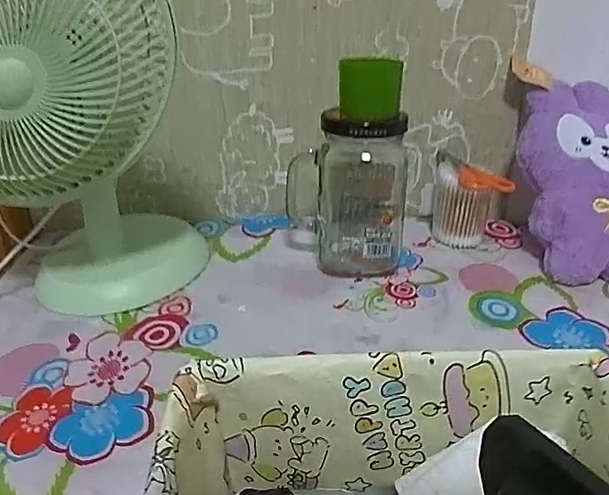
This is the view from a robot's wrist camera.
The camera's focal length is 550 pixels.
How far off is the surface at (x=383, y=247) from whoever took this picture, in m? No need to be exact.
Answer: ~0.47 m
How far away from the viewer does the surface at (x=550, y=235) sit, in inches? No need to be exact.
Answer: ~19 in
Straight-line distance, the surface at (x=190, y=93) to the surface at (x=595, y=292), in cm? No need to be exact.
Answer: ~45 cm
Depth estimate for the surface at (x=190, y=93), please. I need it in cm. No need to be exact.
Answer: ~56 cm
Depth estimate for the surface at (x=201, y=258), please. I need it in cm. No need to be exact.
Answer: ~52 cm
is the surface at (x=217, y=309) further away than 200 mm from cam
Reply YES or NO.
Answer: YES
